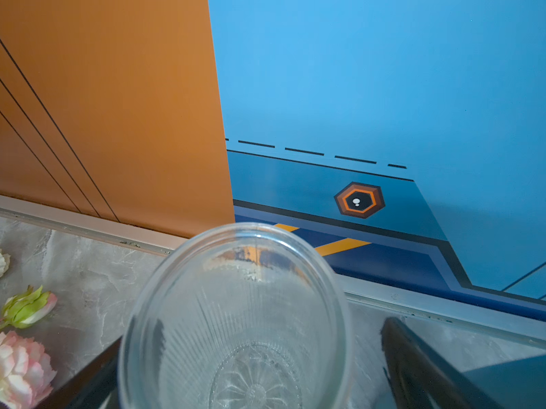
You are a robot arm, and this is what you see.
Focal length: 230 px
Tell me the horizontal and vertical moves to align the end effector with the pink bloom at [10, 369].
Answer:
left: 195 mm, then down: 102 mm
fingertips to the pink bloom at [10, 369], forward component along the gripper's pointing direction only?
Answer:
41 mm
